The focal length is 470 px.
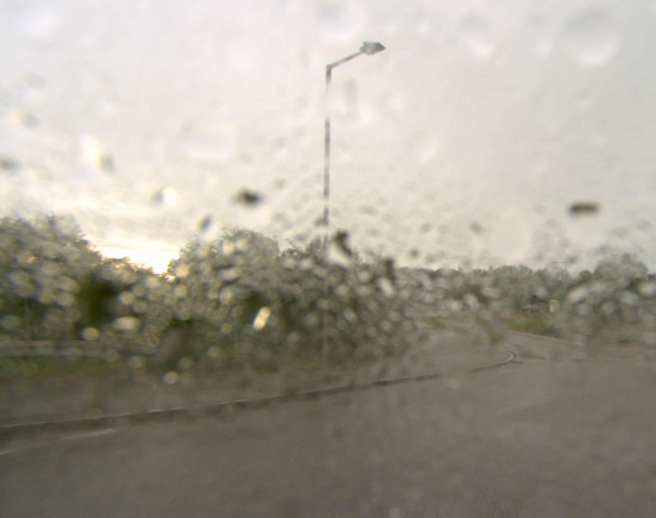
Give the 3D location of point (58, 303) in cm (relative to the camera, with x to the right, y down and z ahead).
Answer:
(-854, 162, 1717)

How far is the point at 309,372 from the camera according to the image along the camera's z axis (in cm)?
1256

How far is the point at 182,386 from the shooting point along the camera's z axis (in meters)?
10.4

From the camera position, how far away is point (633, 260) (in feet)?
233

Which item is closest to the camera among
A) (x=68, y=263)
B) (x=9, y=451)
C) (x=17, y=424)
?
(x=9, y=451)

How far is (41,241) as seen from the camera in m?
20.1

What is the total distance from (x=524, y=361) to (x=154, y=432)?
12.6 meters

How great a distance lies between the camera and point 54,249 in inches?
764

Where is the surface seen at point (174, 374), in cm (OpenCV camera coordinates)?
(-323, 259, 1081)

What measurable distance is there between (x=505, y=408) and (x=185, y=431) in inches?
209

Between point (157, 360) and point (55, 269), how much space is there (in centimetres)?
1020

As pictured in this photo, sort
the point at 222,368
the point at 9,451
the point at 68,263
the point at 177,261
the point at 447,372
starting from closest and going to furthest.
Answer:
the point at 9,451
the point at 222,368
the point at 447,372
the point at 68,263
the point at 177,261

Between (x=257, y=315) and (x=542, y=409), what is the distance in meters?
14.9

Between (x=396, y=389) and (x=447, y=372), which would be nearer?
(x=396, y=389)

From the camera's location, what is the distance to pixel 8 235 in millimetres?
20186

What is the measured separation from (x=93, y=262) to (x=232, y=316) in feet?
17.7

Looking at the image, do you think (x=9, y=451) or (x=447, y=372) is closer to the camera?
(x=9, y=451)

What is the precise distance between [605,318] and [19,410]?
2276 inches

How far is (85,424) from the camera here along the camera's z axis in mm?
7383

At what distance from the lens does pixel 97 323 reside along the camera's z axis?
19763 mm

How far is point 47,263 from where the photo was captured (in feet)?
65.4

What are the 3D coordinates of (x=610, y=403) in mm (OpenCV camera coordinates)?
(5265, 2647, 7616)

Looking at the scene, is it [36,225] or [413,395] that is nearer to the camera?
[413,395]
